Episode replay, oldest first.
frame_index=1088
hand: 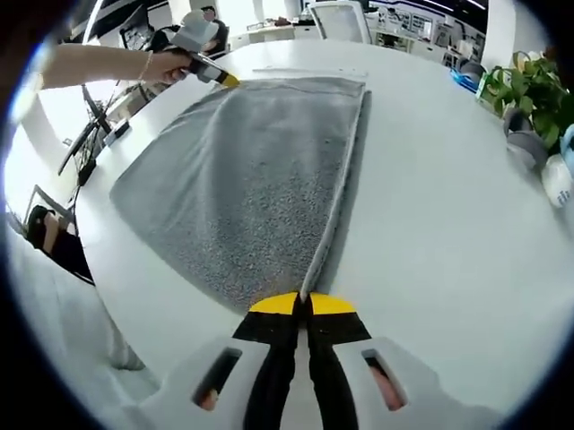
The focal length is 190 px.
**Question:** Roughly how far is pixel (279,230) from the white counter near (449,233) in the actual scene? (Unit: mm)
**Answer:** 151 millimeters

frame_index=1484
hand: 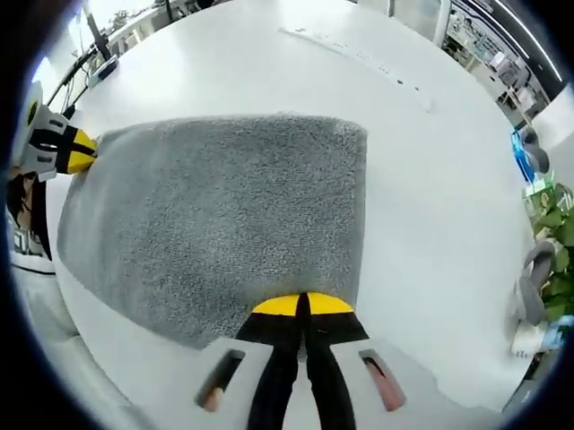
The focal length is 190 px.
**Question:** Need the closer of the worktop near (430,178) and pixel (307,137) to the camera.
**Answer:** pixel (307,137)

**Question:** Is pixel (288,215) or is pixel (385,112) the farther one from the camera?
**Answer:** pixel (385,112)

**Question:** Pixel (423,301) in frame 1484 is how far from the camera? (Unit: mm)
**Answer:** 126 millimeters

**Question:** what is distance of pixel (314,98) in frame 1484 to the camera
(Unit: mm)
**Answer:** 172 millimeters

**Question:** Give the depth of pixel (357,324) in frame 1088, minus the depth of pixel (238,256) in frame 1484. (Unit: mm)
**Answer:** -40 millimeters

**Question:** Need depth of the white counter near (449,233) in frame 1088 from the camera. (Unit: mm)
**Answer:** 129 millimeters

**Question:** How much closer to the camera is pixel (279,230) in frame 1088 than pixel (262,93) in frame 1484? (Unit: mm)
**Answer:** 26 millimeters

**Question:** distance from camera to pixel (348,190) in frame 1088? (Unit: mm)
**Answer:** 162 millimeters

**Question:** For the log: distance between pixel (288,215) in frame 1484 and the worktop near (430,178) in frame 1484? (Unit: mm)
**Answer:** 152 millimeters

